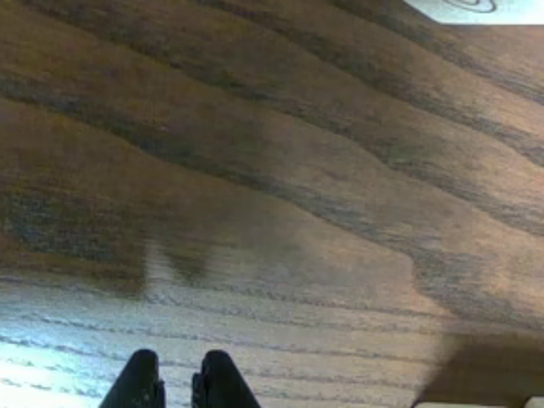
How far away from the viewer does the spot at (127, 184) sit? No need to be exact. Tell me briefly.
Answer:
About 10 centimeters from the camera.
How far away from the viewer does the spot at (465, 14) sit? No need to be exact. Tell me briefly.
Answer:
About 11 centimeters from the camera.
How far away from the viewer does the spot at (480, 108) sit? No need to be exact. Tell me briefly.
Answer:
About 13 centimeters from the camera.
